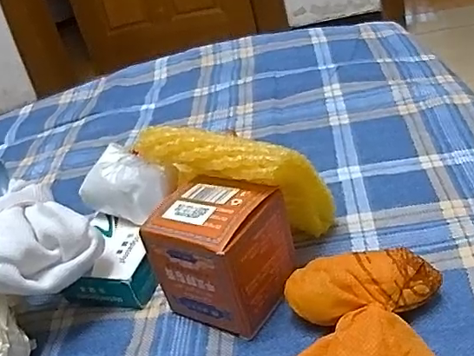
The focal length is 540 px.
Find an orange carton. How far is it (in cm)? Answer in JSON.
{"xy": [218, 245], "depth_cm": 19.5}
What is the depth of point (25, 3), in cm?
166.7
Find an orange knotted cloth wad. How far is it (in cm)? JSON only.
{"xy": [372, 354], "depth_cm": 18.7}
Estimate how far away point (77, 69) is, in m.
2.259
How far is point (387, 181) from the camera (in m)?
0.289
